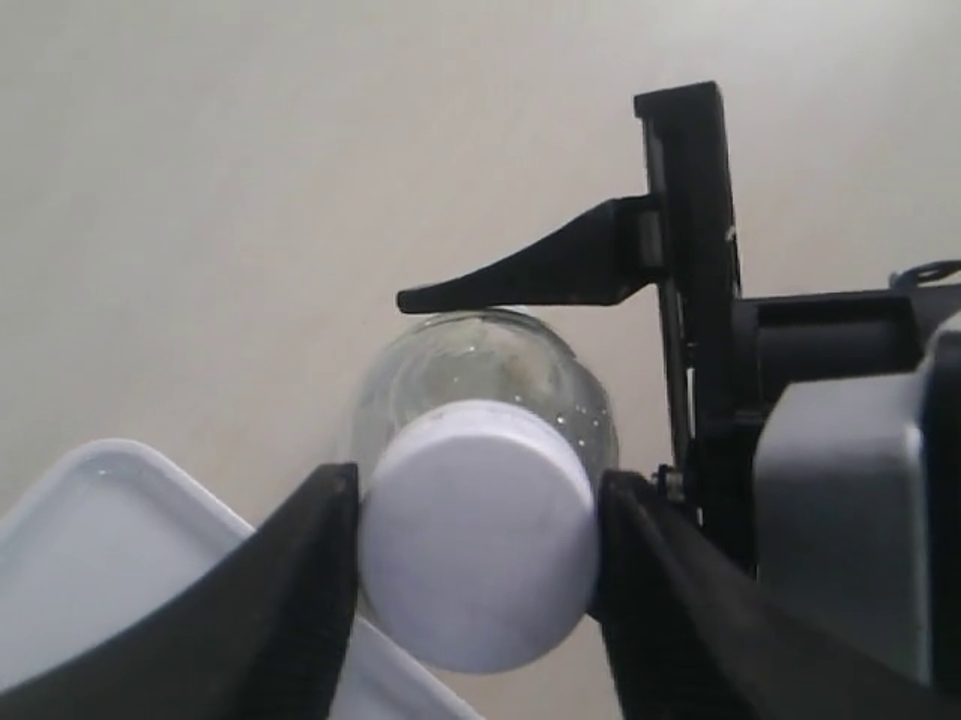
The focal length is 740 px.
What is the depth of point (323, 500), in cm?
9.7
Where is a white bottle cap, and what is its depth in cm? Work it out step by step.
Location: (478, 521)
Edges: (478, 401), (478, 672)
Apparent size = 672 - 401 = 271 px
Physical size ≈ 3.8 cm
Distance = focal length · physical size / apparent size = 740 · 3.8 / 271 = 10.4 cm
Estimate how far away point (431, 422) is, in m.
0.110
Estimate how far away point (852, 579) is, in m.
0.100
